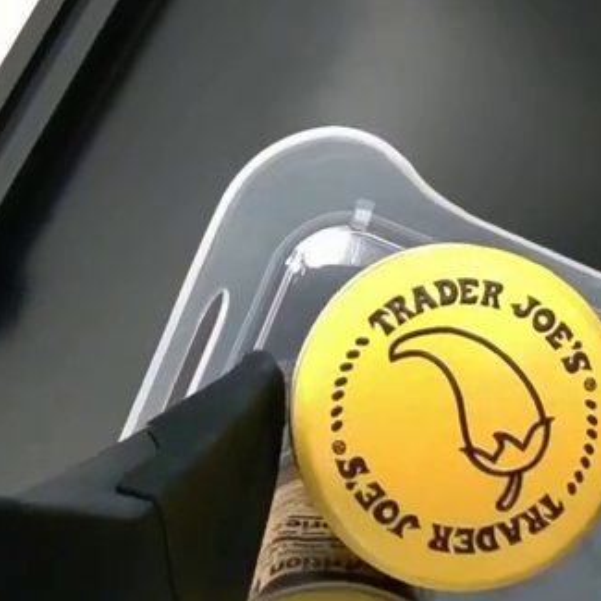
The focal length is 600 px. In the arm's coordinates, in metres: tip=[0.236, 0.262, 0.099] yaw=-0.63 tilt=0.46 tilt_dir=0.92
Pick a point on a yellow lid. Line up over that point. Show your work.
Yellow lid: at (457, 413)
Where the gripper would land: (436, 381)
Offset right in the picture ≈ 0.000 m
Offset up in the picture ≈ -0.004 m
Picture right, in the arm's axes = (cos(yaw), sin(yaw)) = (cos(-0.63), sin(-0.63)) = (0.808, -0.589)
Picture up, in the arm's axes = (-sin(yaw), cos(yaw)) = (0.589, 0.808)
Move = offset right * picture right + offset up * picture up = 0.000 * (0.808, -0.589) + (-0.004) * (0.589, 0.808) = (-0.002, -0.003) m
New position = tip + move = (0.236, 0.262) + (-0.002, -0.003) = (0.234, 0.259) m
Distance to move = sqrt((-0.002)^2 + (-0.003)^2) = 0.004 m
Lined up before the move (within 0.02 m)? 0.004 < 0.02, so yes
